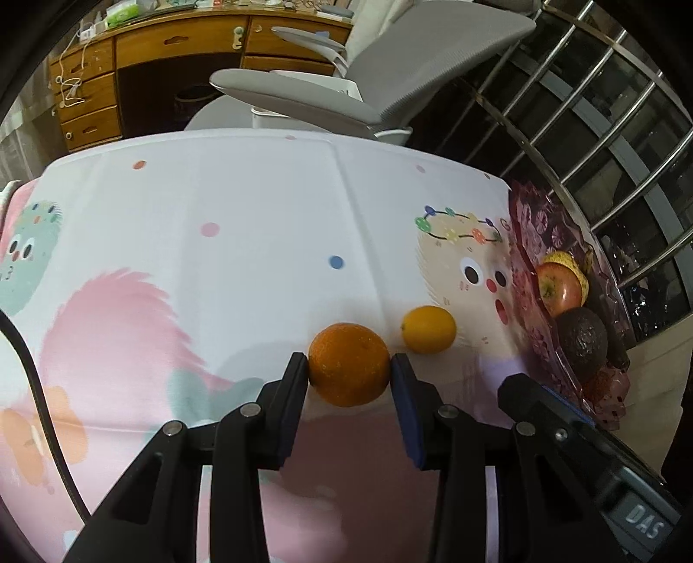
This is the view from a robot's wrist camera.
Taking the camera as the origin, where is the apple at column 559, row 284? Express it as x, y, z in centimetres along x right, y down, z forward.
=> (18.2, -0.8, 17.3)
